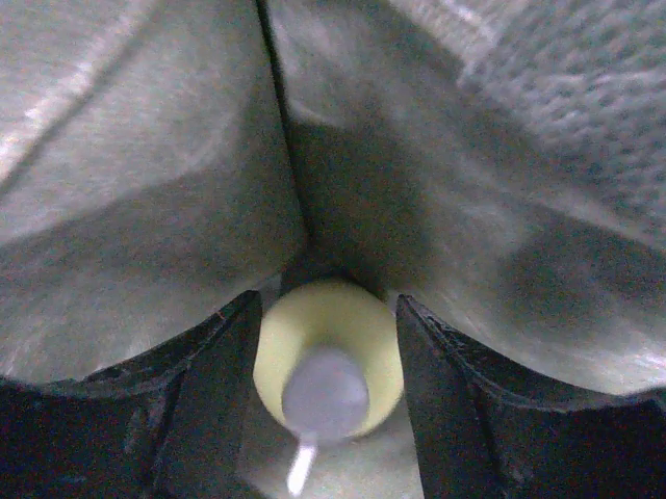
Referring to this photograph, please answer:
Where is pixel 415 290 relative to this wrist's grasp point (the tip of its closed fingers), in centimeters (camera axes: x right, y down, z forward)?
(3.5, -0.2, 2.7)

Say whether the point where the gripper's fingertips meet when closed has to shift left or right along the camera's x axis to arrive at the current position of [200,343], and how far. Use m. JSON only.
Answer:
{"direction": "left", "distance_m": 0.033}

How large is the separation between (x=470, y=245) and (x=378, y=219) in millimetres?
42

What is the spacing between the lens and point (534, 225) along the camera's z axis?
0.066 metres

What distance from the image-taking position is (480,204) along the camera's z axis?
0.074 metres

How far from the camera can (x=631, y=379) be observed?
0.082 metres

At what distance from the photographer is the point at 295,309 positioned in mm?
185

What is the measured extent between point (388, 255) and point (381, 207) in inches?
1.86

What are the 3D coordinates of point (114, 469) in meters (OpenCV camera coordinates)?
(-0.031, 0.031, 0.058)

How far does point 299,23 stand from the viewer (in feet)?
0.215

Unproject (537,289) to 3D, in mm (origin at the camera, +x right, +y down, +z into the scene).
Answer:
(43, 8, 86)

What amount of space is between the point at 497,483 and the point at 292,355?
0.114 meters

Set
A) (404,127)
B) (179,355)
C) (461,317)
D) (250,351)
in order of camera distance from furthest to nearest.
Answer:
1. (461,317)
2. (250,351)
3. (179,355)
4. (404,127)

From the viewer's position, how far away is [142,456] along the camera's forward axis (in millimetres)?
60

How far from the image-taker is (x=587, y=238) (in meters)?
0.059

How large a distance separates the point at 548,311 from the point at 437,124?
0.173ft

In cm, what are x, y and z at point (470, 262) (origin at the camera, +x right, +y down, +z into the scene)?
(3.5, 0.3, 10.3)

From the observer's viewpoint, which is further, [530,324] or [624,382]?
[530,324]

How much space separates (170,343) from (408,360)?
0.247ft

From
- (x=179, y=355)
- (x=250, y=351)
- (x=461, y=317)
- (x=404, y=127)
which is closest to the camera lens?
(x=404, y=127)

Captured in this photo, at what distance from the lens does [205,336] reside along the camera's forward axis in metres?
0.103

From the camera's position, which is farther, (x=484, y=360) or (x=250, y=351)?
(x=250, y=351)

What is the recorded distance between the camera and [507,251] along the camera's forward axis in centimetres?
8.2

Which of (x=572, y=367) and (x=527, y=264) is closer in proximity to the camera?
(x=527, y=264)

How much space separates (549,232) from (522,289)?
3.1 centimetres

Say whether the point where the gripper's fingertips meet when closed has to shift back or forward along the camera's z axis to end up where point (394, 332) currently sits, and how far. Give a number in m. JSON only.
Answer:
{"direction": "forward", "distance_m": 0.037}

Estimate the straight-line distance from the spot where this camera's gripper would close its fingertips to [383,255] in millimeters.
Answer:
32
